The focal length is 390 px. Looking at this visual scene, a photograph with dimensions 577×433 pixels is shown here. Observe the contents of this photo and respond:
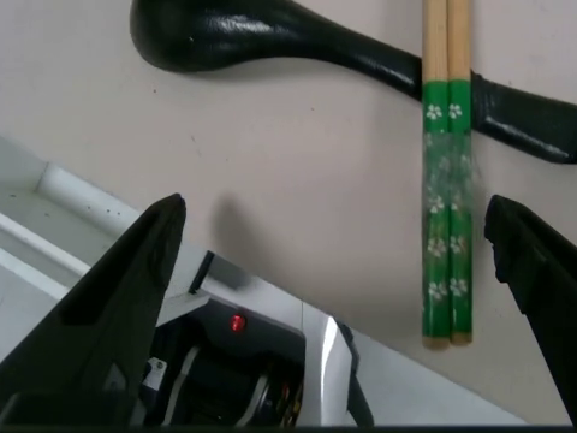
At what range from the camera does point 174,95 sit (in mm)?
152

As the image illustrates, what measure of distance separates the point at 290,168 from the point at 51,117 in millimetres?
102

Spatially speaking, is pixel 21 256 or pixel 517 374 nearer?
pixel 517 374

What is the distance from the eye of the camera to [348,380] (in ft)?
2.26

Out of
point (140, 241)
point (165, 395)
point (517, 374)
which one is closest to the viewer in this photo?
point (140, 241)

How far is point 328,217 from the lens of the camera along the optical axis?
14.0 centimetres

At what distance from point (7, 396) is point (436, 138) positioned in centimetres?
10.9

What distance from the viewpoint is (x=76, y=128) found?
0.16 m

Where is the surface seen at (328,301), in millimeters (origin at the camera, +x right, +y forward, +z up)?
(14, 139, -30)

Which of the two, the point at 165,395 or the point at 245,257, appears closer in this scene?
the point at 245,257

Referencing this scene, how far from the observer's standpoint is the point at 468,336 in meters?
0.10

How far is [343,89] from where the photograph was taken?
0.458 ft

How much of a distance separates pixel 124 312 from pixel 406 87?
0.10m

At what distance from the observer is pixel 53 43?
0.536ft

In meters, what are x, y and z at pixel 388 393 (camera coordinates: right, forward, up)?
(0.240, 0.918, -0.426)

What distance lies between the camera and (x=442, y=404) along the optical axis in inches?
35.02

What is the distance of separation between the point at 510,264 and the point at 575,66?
76mm

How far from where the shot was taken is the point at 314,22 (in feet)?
0.38

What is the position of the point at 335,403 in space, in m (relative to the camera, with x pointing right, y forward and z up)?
(0.084, 0.684, -0.331)

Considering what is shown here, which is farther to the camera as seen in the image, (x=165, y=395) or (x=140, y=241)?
(x=165, y=395)

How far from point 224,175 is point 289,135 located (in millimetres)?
28

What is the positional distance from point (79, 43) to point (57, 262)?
1.296ft

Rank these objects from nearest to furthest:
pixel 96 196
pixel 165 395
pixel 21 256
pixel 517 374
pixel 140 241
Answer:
pixel 140 241 < pixel 517 374 < pixel 21 256 < pixel 96 196 < pixel 165 395
